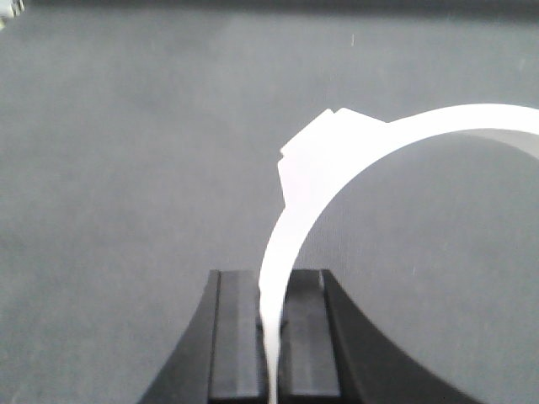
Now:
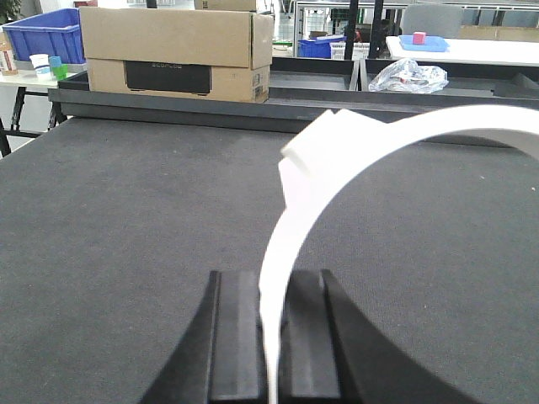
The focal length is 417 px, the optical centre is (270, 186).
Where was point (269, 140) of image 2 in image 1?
[264, 21]
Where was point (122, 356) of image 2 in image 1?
[112, 321]
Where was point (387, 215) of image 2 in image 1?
hidden
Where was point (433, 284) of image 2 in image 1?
[457, 215]
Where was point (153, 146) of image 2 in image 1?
[127, 39]
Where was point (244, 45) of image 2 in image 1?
out of view
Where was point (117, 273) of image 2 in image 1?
[98, 217]
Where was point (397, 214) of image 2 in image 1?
hidden
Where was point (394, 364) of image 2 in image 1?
on the gripper
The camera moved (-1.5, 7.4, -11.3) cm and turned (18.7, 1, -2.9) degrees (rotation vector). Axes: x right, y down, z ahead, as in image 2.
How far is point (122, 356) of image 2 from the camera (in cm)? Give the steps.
Same point in image 1: (112, 321)
Lens distortion: small
With the camera's turn undone = (112, 321) rotated by (-18.7, -1, 2.9) degrees = (62, 487)
Parallax in y = 487 - 356 = 131 px
Pixels from centre = 487 - 186 = 301 px
Depth = (focal length × move down - pixels from centre × move ahead) / parallax = (417 × 7.4 - 301 × (-11.3)) / 131 = (3085.8 - (-3401.3)) / 131 = 6487.1 / 131 = 49.5 cm
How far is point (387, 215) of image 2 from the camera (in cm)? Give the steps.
Same point in image 1: hidden, so can't triangulate
Depth ≈ 77.0 cm
